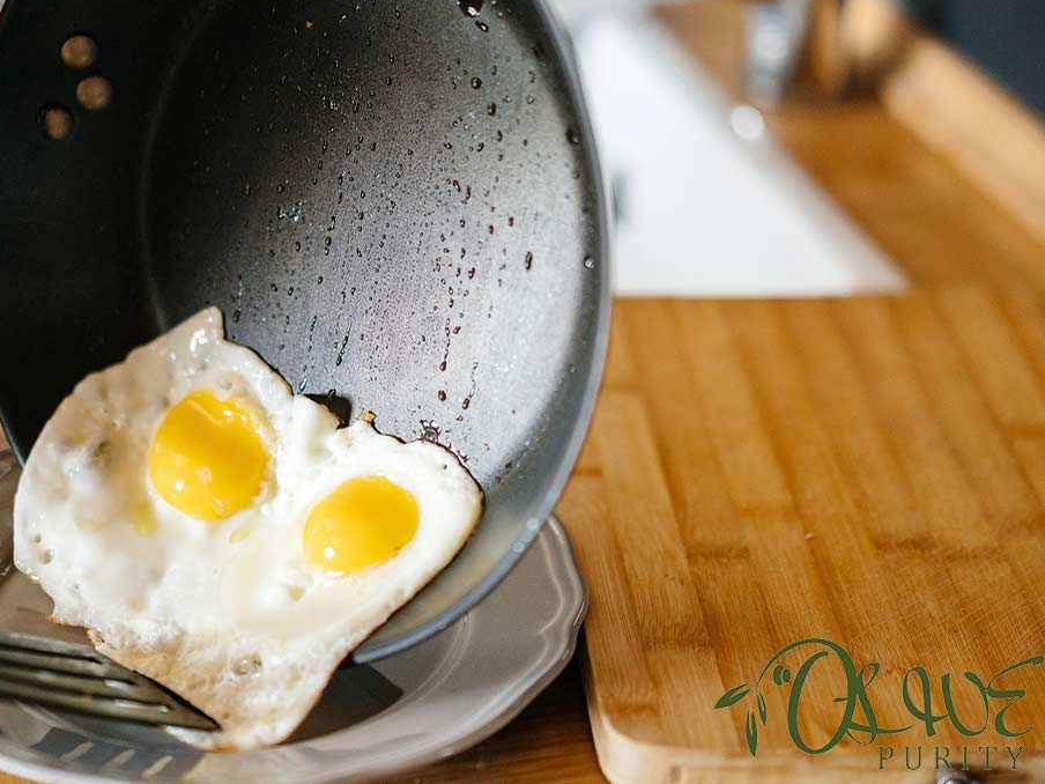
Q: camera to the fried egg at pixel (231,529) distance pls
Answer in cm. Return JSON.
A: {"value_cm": 61.7}
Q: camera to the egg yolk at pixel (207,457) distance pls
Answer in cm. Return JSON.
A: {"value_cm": 61.9}
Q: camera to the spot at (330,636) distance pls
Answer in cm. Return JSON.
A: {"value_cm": 58.2}
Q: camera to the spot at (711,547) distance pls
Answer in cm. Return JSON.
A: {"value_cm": 66.4}
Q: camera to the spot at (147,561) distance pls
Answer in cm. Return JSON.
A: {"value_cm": 61.6}
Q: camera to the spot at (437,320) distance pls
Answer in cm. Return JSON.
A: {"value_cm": 60.6}
